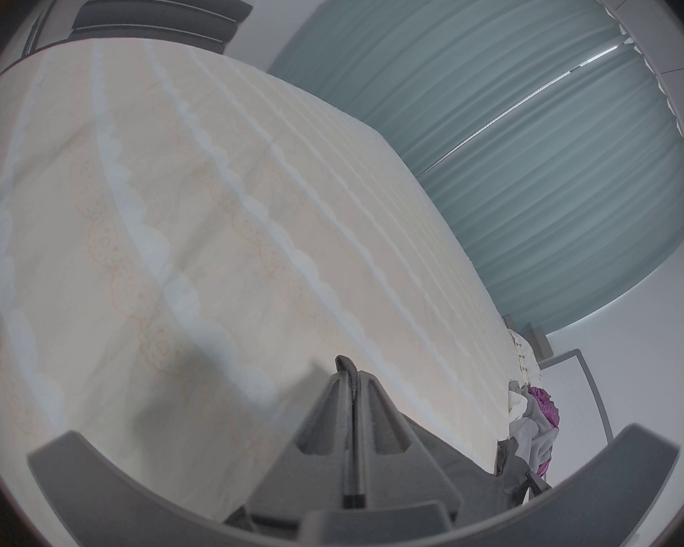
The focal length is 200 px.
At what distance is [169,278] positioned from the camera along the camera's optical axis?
80mm

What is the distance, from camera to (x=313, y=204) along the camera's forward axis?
0.191 metres

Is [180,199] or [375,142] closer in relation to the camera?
[180,199]

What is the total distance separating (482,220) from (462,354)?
4.038ft

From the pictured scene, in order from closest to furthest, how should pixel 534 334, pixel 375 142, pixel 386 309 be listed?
pixel 386 309 < pixel 375 142 < pixel 534 334

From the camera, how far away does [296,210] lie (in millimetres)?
169

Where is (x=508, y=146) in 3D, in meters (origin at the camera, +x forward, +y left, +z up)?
(0.864, -0.999, 0.772)

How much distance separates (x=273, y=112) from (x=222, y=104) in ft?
0.295

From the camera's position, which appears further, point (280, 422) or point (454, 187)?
point (454, 187)

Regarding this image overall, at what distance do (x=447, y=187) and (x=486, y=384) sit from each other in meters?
1.227

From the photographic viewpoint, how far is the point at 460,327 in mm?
333

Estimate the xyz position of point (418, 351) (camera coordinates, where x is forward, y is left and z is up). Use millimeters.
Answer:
(199, -81, -83)

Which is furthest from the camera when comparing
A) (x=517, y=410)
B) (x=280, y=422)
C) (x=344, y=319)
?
(x=517, y=410)

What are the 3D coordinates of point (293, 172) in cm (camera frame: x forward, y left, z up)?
(19.5, 5.1, 10.4)

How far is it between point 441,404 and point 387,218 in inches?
10.61

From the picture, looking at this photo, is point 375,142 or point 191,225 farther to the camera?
point 375,142

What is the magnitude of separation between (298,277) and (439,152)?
1.387 metres

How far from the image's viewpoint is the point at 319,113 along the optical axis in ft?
1.282

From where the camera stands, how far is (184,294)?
8.3cm

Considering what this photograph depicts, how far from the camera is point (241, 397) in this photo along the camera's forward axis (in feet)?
0.262

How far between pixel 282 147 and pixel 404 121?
1.321m

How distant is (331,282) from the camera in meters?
0.157

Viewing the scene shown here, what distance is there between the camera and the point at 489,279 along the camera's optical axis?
4.233 ft
